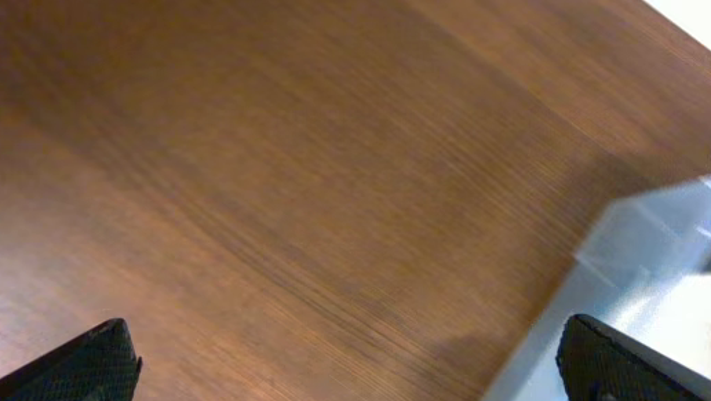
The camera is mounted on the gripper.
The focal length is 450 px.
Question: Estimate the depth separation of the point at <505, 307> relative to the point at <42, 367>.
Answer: Roughly 0.319 meters

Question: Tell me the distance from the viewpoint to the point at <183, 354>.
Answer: Roughly 0.360 meters

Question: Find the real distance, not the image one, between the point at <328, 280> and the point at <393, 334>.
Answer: Roughly 0.070 meters

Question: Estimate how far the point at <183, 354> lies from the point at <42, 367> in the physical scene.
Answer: Roughly 0.316 meters

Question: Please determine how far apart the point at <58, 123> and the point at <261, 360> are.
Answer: Roughly 0.256 meters

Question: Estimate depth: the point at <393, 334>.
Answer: Roughly 0.379 meters

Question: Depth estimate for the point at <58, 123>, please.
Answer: Roughly 0.362 meters

